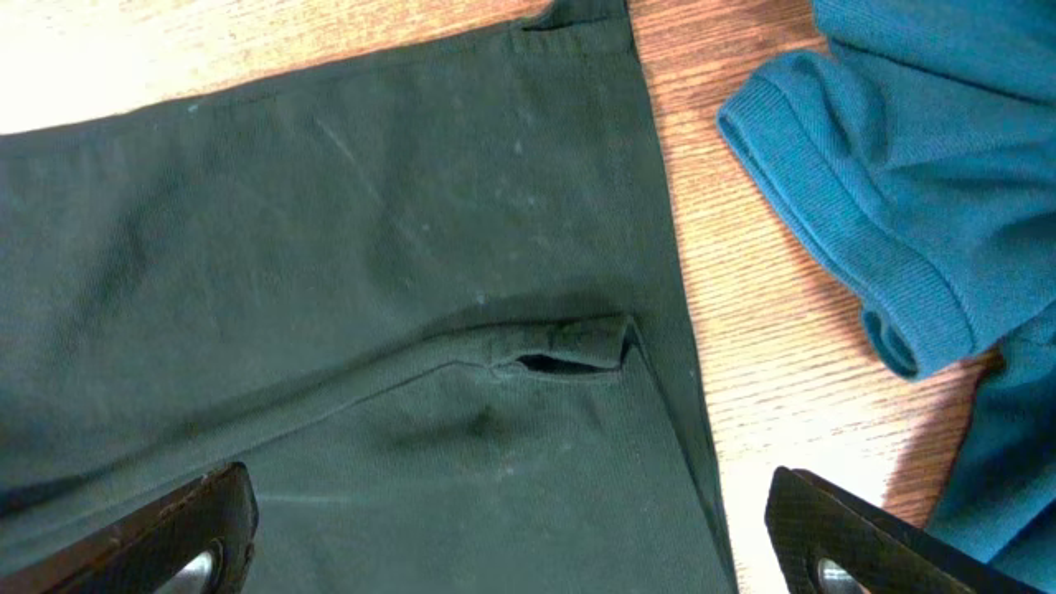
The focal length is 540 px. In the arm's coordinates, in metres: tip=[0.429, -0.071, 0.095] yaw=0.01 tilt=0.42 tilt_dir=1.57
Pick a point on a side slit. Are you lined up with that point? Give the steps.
Side slit: pixel (568, 350)
Spot straight below the gripper: (522, 385)
Gap right in the picture ≈ 0.015 m
Gap up in the picture ≈ 0.015 m
Picture right, in the arm's axes = (cos(yaw), sin(yaw)) = (cos(0.01), sin(0.01)) = (1.000, 0.010)
Picture up, in the arm's axes = (-sin(yaw), cos(yaw)) = (-0.010, 1.000)
Move = gap right · picture right + gap up · picture up = 0.015 · (1.000, 0.010) + 0.015 · (-0.010, 1.000) = (0.015, 0.015) m
Target = tip + move = (0.429, -0.071) + (0.015, 0.015) = (0.444, -0.056) m
Distance to move = √(0.015² + 0.015²) = 0.021 m
Lined up (within 0.02 m)? 0.021 ≥ 0.02, so no
